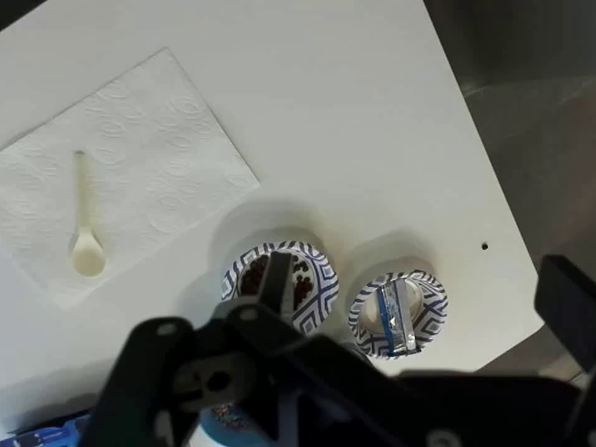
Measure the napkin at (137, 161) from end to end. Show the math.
Real span ≈ 28.2 cm
Edges: (4, 250), (211, 113)
Apparent span = √((211 − 4)² + (250 − 113)²) = 248 px
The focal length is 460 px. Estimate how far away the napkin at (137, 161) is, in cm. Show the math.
Distance = focal length × real span ÷ apparent span = 460 × 28.2 ÷ 248 = 52.3 cm
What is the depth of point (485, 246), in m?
0.682
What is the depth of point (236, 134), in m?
0.531
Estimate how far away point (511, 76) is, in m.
1.032
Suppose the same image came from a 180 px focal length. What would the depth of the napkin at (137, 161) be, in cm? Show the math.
Distance = focal length × real span ÷ apparent span = 180 × 28.2 ÷ 248 = 20.5 cm
